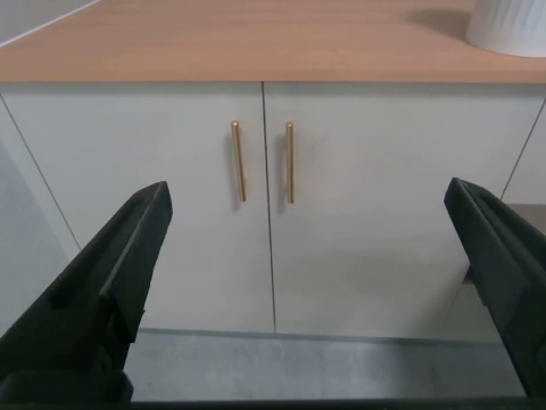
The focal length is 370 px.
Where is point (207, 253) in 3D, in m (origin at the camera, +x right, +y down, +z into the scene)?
(-0.136, 0.101, 0.782)

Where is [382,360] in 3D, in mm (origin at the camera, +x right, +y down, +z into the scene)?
(305, 431, 1015)

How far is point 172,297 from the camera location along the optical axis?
89.2cm

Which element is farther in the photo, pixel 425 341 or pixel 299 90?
pixel 425 341

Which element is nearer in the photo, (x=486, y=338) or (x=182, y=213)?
(x=182, y=213)

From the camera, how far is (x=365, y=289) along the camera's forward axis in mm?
840

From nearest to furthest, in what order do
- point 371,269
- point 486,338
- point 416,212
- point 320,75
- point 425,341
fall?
point 320,75 < point 416,212 < point 371,269 < point 486,338 < point 425,341

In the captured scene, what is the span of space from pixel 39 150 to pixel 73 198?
105mm

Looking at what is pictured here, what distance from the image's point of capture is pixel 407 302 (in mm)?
862

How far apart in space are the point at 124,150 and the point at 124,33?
0.731 ft

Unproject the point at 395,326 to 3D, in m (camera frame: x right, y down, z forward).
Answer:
(0.311, 0.308, 0.931)

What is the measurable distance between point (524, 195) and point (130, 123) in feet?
2.213

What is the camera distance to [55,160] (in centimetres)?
63.7

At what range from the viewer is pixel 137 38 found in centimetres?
64.7

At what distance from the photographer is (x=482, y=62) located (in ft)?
1.699

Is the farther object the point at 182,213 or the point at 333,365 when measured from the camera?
the point at 333,365

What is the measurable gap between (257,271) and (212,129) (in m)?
0.357

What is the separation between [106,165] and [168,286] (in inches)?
13.36

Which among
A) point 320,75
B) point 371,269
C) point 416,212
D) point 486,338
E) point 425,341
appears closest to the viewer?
point 320,75

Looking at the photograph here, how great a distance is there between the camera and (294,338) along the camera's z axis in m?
1.075

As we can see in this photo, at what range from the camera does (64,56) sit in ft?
1.883

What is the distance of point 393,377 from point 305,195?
63.5cm

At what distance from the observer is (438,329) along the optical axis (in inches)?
36.47
